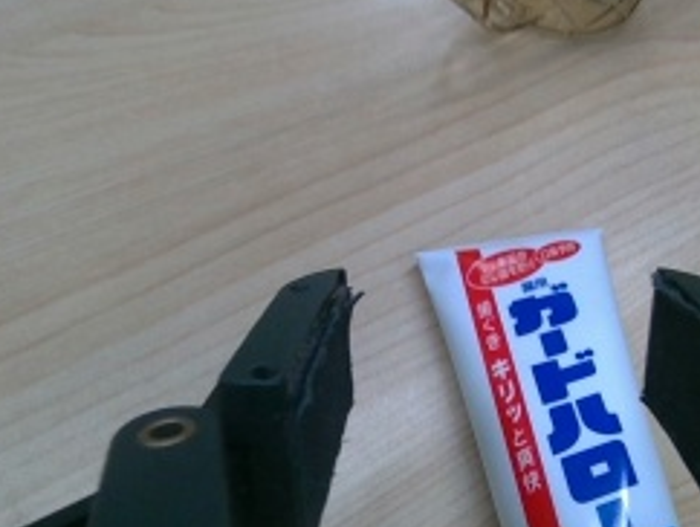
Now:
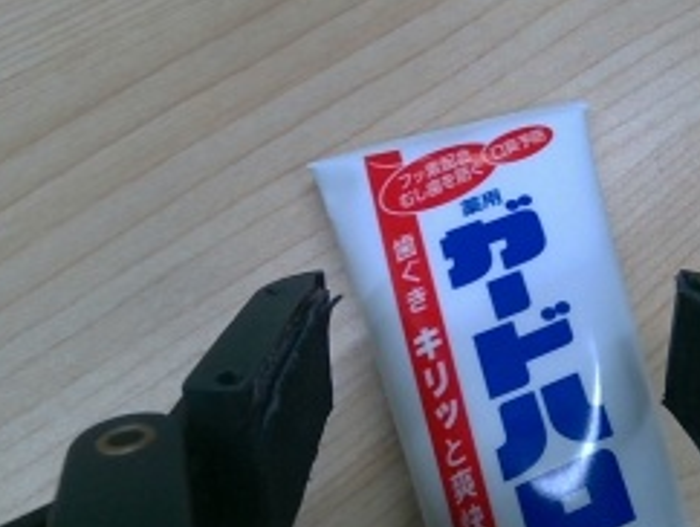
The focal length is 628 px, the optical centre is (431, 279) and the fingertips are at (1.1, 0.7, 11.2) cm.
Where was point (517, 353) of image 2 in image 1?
[560, 379]
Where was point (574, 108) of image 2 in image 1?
[593, 231]
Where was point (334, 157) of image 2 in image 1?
[433, 251]
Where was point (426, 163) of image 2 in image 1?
[497, 258]
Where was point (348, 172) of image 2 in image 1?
[444, 260]
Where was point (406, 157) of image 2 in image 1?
[483, 253]
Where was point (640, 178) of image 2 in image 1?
[637, 282]
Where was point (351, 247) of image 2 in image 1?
[445, 308]
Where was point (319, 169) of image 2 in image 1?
[422, 257]
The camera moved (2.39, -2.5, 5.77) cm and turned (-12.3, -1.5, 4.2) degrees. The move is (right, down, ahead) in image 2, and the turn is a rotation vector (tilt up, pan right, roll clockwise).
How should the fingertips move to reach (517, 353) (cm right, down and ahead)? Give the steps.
In image 1: (560, 379)
Lens distortion: small
Without the rotation = (560, 379) rotated by (12.3, 1.5, -4.2) degrees = (578, 233)
Disparity in y = 233 − 353 = -120 px
Pixels from centre = 233 − 279 = -46 px
Depth = (focal length × move down − pixels from centre × move ahead) / disparity = (628 × (-2.5) − (-46) × 5.77) / (-120) = (-1570 − (-265.42)) / (-120) = -1304.58 / (-120) = 10.9 cm
Right of the camera = (x − centre x) × depth / focal length = (517 − 431) × 10.9 / 628 = 1.5 cm
Down from the camera = (y − centre y) × depth / focal length = (353 − 279) × 10.9 / 628 = 1.3 cm
Offset = (right, down, depth) − fingertips = (1.5, 1.3, 10.9) − (1.1, 0.7, 11.2) = (0.4, 0.6, -0.3) cm
Would closing now pinch that exact spot? yes
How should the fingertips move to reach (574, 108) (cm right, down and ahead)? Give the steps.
In image 1: (593, 231)
Lens distortion: small
Without the rotation = (593, 231) rotated by (12.3, 1.5, -4.2) degrees = (609, 77)
Disparity in x = 609 − 574 = 35 px
Pixels from centre = 609 − 431 = 178 px
Depth = (focal length × move right − pixels from centre × move ahead) / disparity = (628 × 2.39 − 178 × 5.77) / 35 = (1500.92 − 1027.06) / 35 = 473.86 / 35 = 13.5 cm
Right of the camera = (x − centre x) × depth / focal length = (574 − 431) × 13.5 / 628 = 3.1 cm
Down from the camera = (y − centre y) × depth / focal length = (108 − 279) × 13.5 / 628 = -3.7 cm
Offset = (right, down, depth) − fingertips = (3.1, -3.7, 13.5) − (1.1, 0.7, 11.2) = (2.0, -4.4, 2.3) cm
Would closing now pinch that exact spot? no
